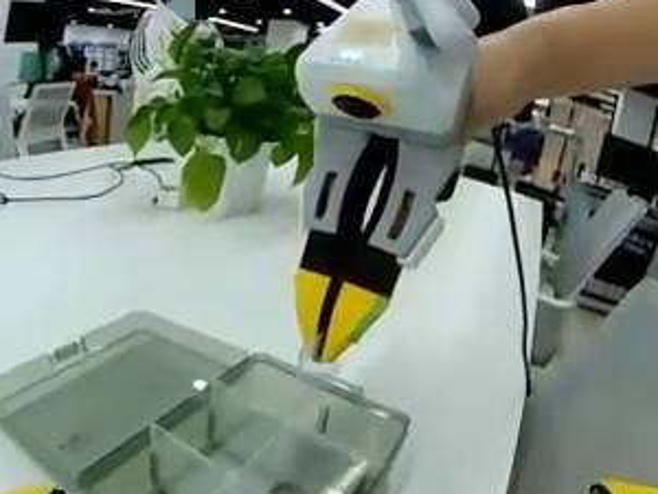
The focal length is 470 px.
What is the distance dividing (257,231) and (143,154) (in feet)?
1.95

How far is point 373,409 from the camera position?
0.894ft

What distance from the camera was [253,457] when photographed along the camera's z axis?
271 mm

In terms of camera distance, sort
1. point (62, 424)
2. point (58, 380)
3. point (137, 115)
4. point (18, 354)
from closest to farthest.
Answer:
point (62, 424) < point (58, 380) < point (18, 354) < point (137, 115)

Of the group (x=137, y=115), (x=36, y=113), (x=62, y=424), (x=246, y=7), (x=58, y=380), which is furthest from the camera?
(x=246, y=7)

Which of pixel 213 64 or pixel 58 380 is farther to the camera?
pixel 213 64

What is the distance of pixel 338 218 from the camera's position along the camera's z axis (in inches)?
9.67

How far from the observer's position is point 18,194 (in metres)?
0.70

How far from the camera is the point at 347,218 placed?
248mm

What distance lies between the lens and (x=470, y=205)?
1241mm

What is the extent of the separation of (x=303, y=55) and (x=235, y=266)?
393mm

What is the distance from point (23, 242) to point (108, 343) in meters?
0.31

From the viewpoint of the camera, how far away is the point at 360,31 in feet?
0.60

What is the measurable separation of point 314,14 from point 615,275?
15.827ft

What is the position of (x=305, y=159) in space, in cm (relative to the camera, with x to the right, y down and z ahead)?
(-3.6, -14.0, 72.9)

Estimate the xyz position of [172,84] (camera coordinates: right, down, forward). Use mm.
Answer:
(-257, -273, 704)

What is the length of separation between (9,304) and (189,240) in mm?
277

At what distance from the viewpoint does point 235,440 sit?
0.28 m

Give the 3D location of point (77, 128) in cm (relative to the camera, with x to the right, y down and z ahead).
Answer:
(-240.9, -119.4, 390.7)

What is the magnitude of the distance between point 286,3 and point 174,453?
618.0cm

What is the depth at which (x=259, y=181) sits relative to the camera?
2.553ft

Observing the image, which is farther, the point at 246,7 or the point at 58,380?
the point at 246,7

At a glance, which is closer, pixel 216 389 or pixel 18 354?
pixel 216 389
